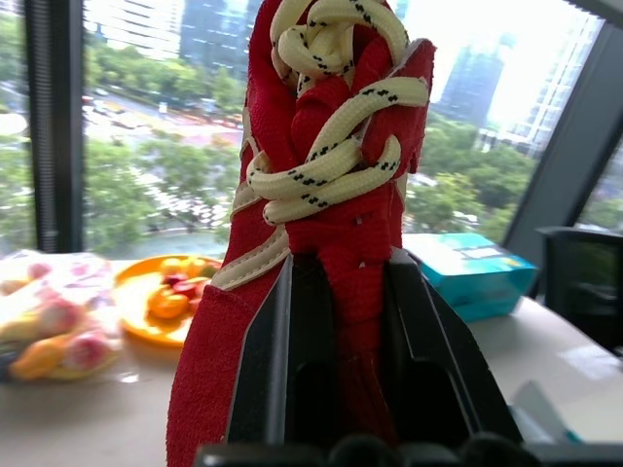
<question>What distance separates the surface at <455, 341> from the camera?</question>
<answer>roughly 2.5 in</answer>
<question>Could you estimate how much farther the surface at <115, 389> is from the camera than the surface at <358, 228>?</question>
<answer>roughly 11.7 in</answer>
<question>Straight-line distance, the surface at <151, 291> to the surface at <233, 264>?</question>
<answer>roughly 17.9 in</answer>
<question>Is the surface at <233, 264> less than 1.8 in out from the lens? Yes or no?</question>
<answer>no</answer>
